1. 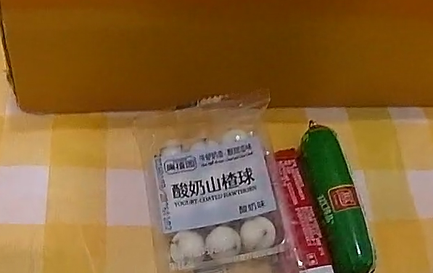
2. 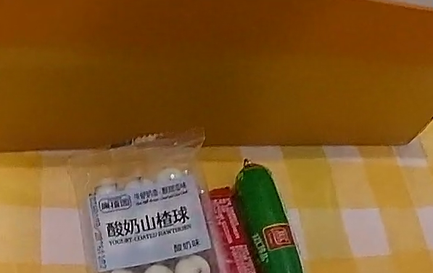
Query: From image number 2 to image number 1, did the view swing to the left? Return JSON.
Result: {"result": "yes"}
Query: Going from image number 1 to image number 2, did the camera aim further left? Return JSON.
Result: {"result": "no"}
